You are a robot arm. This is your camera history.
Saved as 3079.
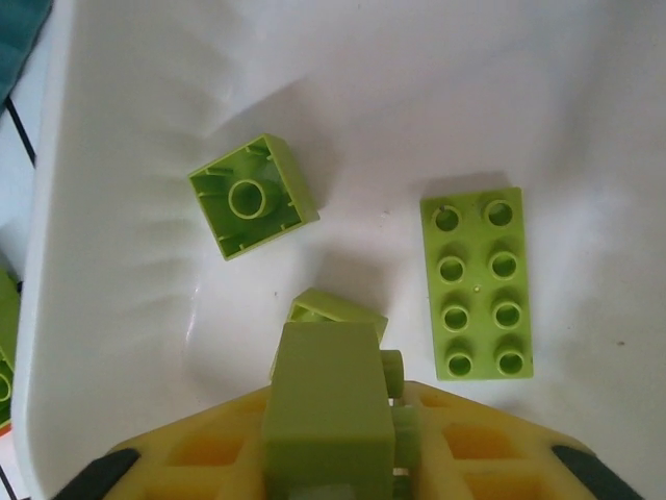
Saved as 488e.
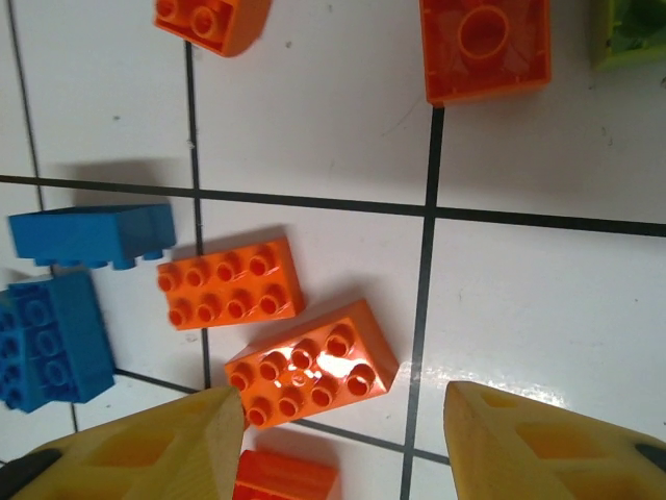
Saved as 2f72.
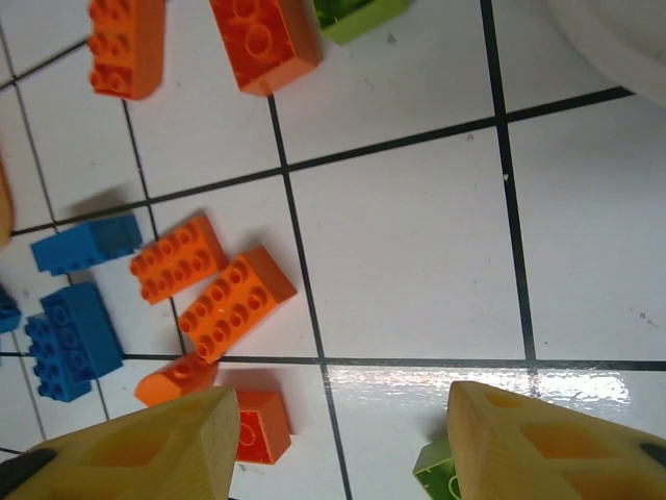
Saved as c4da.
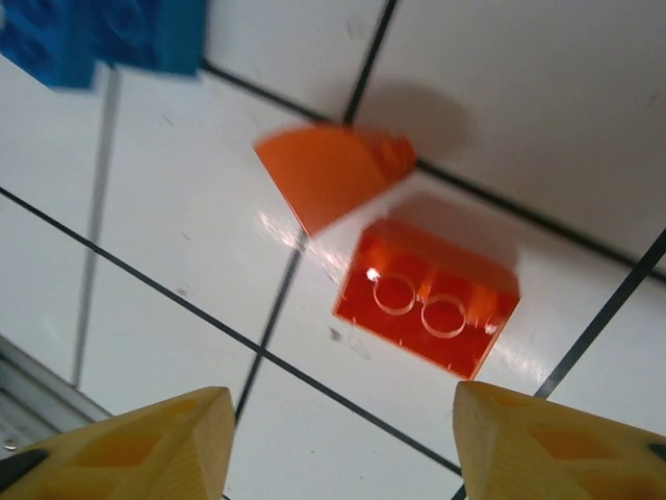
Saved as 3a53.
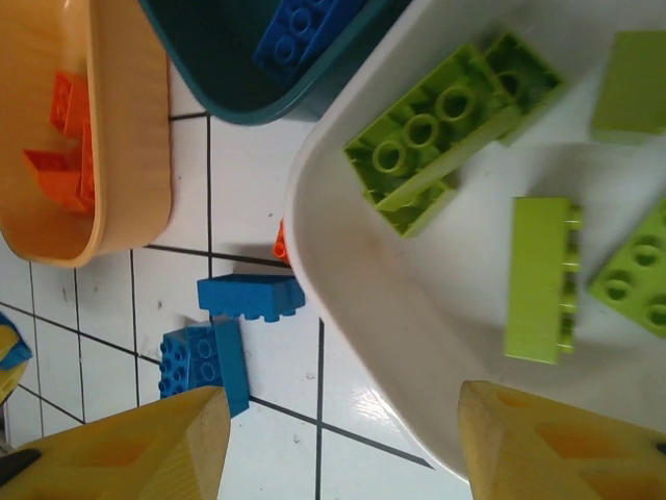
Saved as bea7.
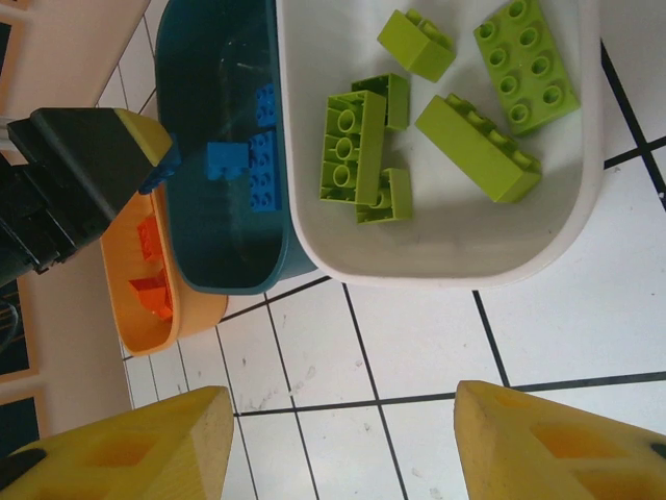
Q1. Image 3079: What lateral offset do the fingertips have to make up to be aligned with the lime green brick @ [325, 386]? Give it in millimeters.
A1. 3 millimetres left

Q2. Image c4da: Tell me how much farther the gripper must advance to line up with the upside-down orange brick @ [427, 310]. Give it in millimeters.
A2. 35 millimetres

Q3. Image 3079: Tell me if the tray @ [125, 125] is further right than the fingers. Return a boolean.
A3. false

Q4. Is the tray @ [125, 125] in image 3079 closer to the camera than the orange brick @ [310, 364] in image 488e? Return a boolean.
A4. true

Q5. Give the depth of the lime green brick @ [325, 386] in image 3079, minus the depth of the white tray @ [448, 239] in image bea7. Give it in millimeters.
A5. -185 millimetres

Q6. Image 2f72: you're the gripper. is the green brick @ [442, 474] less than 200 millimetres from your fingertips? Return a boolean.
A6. true

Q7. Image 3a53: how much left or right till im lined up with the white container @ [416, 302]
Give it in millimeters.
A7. 42 millimetres right

